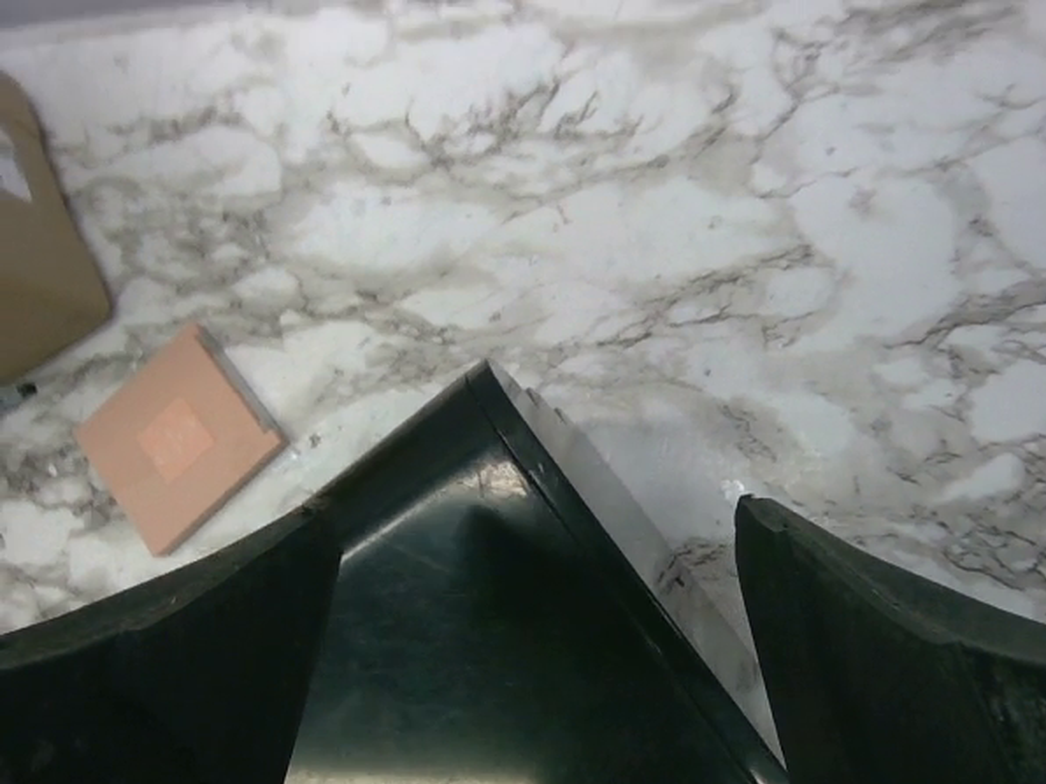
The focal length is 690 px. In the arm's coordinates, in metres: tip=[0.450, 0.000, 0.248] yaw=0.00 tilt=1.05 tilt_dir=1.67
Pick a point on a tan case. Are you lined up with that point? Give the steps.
Tan case: pixel (53, 290)
Where the gripper would land if lowered straight down: (574, 522)
Error right in the picture ≈ -0.327 m
Error up in the picture ≈ 0.144 m
Picture right, in the arm's axes = (cos(yaw), sin(yaw)) = (cos(0.00), sin(0.00)) = (1.000, 0.000)
Picture up, in the arm's axes = (-sin(yaw), cos(yaw)) = (0.000, 1.000)
Move = error right * picture right + error up * picture up = -0.327 * (1.000, 0.000) + 0.144 * (0.000, 1.000) = (-0.327, 0.144) m
Target = tip + move = (0.450, 0.000) + (-0.327, 0.144) = (0.123, 0.144) m
Distance to move = sqrt((-0.327)^2 + 0.144^2) = 0.357 m
Lined up (within 0.02 m)? 0.357 >= 0.02, so no
